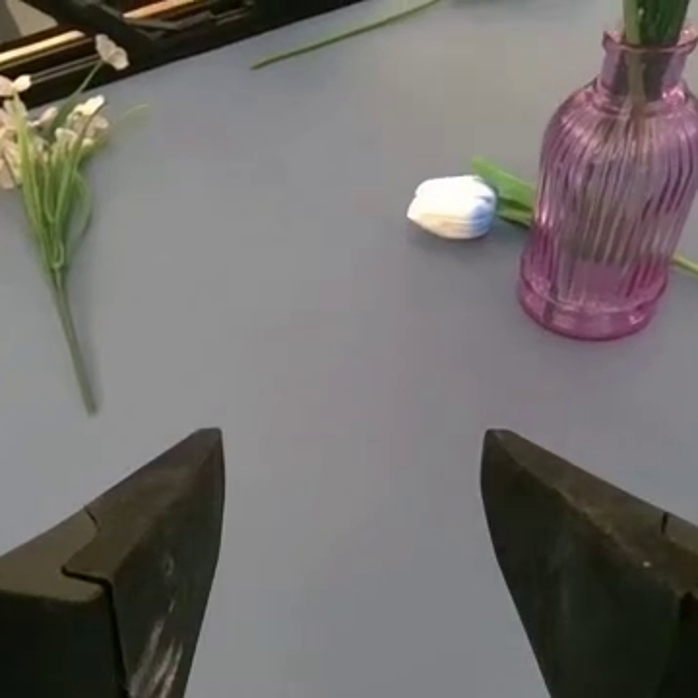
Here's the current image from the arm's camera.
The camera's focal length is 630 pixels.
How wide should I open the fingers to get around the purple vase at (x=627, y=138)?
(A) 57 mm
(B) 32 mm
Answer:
A
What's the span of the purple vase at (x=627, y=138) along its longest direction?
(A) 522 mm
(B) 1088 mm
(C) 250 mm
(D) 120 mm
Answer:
D
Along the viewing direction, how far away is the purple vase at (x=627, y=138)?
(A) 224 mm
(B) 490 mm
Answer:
A
